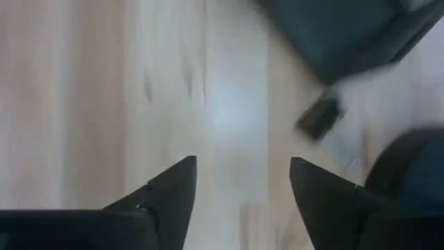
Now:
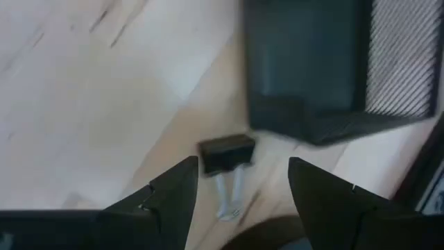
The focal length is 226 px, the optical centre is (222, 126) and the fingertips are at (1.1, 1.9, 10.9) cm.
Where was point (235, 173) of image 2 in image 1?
[339, 125]
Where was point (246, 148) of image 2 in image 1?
[332, 106]
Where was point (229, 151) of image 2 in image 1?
[324, 113]
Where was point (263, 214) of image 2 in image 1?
[381, 144]
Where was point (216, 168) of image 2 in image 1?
[322, 130]
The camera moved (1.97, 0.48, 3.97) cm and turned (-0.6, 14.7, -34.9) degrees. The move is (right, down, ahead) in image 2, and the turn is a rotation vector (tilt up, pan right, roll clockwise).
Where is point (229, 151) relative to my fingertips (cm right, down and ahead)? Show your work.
Match in image 1: (324, 113)
Lens distortion: small
Corrected for the turn = (324, 113) rotated by (0.6, -14.7, 34.9) degrees = (254, 152)
Disparity in x = 254 - 229 = 25 px
Pixels from centre = 254 - 222 = 32 px
Depth = (focal length × move right - pixels from centre × move ahead) / disparity = (226 × 1.97 - 32 × 3.97) / 25 = (445.22 - 127.04) / 25 = 318.18 / 25 = 12.7 cm
Right of the camera = (x - centre x) × depth / focal length = (229 - 222) × 12.7 / 226 = 0.4 cm
Down from the camera = (y - centre y) × depth / focal length = (151 - 126) × 12.7 / 226 = 1.4 cm
From the fingertips = (right, down, depth) - fingertips = (0.4, 1.4, 12.7) - (1.1, 1.9, 10.9) = (-0.7, -0.5, 1.8) cm
Between the fingers? no
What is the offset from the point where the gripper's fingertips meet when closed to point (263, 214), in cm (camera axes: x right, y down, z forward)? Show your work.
Match in image 1: (381, 144)
Lens distortion: small, but the parallax is too slight for a reliable depth
Depth ≈ 16.2 cm
Right of the camera = (x - centre x) × depth / focal length = (263 - 222) × 16.2 / 226 = 2.9 cm
Down from the camera = (y - centre y) × depth / focal length = (214 - 126) × 16.2 / 226 = 6.3 cm
From the fingertips = (right, down, depth) - fingertips = (2.9, 6.3, 16.2) - (1.1, 1.9, 10.9) = (1.8, 4.4, 5.3) cm
Between the fingers? no
